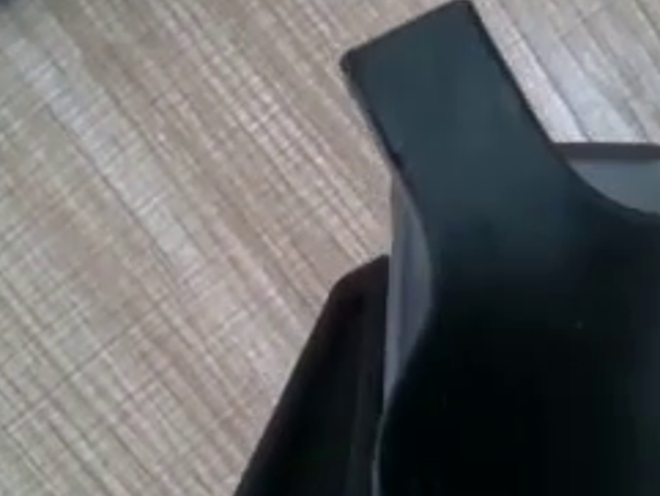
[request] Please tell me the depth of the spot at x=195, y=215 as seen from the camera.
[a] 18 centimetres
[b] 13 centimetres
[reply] [a]
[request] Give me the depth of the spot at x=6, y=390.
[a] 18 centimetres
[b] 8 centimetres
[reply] [a]
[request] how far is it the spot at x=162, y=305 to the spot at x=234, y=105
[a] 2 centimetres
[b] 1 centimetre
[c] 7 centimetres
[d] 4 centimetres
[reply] [d]
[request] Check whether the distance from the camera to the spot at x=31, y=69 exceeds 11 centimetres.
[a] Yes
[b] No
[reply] [a]
